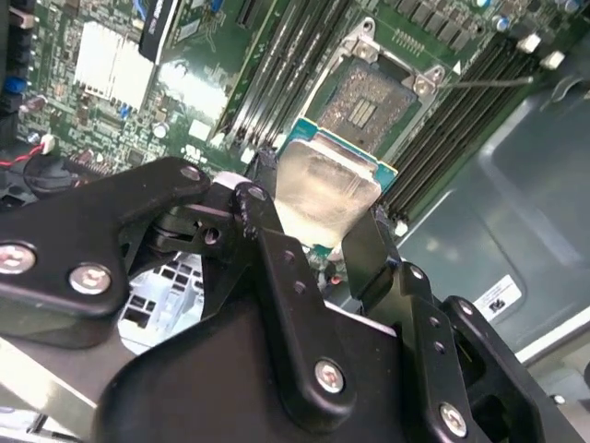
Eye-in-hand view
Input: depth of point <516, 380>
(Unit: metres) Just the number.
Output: 0.09
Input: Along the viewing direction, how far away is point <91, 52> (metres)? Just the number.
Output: 0.23
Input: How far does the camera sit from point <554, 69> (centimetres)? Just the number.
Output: 23
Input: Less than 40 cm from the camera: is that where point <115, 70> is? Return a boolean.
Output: True
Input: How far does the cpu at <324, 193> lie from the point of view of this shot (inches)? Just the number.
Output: 6
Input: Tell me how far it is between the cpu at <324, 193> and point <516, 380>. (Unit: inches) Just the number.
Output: 3
